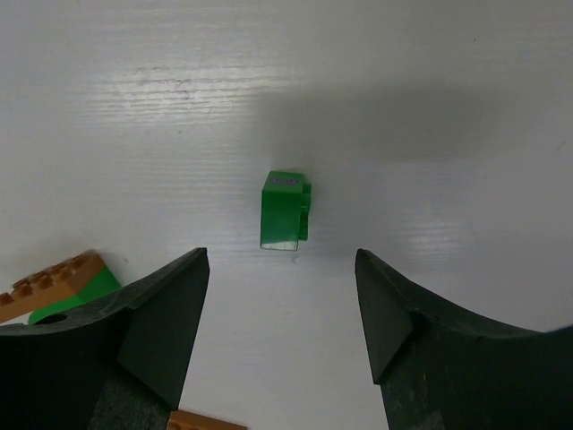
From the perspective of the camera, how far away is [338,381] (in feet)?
0.831

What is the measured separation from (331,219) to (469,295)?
0.333ft

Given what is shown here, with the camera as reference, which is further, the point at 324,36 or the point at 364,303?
the point at 324,36

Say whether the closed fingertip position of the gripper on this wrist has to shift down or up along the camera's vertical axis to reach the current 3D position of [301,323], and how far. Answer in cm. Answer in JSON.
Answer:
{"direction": "down", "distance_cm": 5.5}

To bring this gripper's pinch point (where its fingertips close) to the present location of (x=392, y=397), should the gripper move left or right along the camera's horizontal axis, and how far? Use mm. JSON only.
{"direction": "right", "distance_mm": 32}

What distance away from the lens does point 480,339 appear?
0.170ft

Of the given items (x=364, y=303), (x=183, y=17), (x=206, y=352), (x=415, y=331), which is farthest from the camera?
(x=206, y=352)

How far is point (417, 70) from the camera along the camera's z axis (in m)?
0.171

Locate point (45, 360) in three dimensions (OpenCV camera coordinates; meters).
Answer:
(-0.038, 0.023, 0.054)

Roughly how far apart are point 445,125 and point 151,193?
0.166 metres

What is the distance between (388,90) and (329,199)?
65 millimetres

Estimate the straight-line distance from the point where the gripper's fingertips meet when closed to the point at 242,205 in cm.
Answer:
6.4

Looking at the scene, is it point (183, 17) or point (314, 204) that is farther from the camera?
point (314, 204)

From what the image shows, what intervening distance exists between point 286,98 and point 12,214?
182 mm

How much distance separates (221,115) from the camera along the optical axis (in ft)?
0.603

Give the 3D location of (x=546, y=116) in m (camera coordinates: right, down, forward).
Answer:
(0.128, -0.049, 0.176)

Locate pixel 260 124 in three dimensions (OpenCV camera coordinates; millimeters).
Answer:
(-18, -46, 185)

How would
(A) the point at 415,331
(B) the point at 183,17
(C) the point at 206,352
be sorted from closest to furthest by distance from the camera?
1. (A) the point at 415,331
2. (B) the point at 183,17
3. (C) the point at 206,352

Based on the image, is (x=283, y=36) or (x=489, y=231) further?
(x=489, y=231)

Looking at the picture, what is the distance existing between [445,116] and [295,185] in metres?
0.085

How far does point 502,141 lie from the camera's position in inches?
7.15

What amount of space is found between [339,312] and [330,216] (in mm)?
68

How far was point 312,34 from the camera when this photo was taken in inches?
6.58

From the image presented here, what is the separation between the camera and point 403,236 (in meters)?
0.206

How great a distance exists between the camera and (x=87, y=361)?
64 mm

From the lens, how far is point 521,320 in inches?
8.83

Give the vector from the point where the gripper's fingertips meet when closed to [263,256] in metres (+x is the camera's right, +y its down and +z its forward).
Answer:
(-0.013, 0.008, 0.067)
